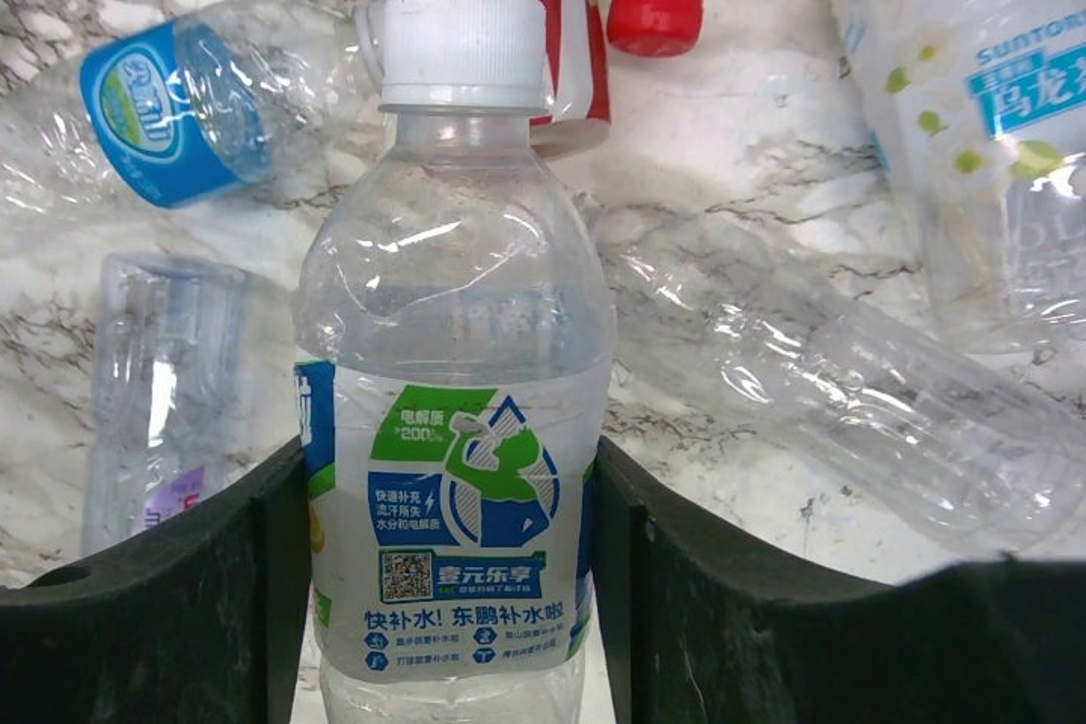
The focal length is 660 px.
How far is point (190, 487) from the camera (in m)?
0.28
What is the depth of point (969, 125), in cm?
19.4
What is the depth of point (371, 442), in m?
0.11
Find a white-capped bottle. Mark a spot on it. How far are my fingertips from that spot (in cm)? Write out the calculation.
Where the fingertips would meet: at (451, 447), depth ≈ 14.9 cm
White-capped bottle: at (456, 347), depth ≈ 11.1 cm
Ahead = object depth − fingertip depth = 11.1 − 14.9 = -3.8 cm
Right of the fingertips ≈ 0.3 cm
Down from the fingertips ≈ -2.2 cm
Total distance = √(ahead² + right² + down²) = √((-3.8)² + 0.3² + (-2.2)²) = 4.4 cm
